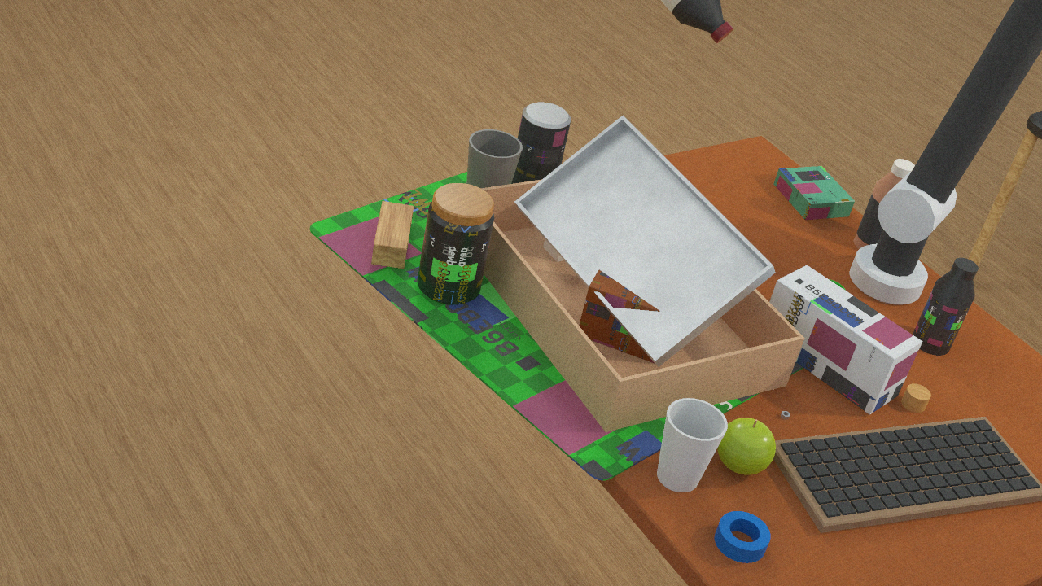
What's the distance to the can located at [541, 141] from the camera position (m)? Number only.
1.77

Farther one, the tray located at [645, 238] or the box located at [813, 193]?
box

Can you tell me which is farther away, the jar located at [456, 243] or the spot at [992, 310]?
spot at [992, 310]

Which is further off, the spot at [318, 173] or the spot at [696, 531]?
spot at [318, 173]

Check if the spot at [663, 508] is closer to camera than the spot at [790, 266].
Yes

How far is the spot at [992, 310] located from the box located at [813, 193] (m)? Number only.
1.40

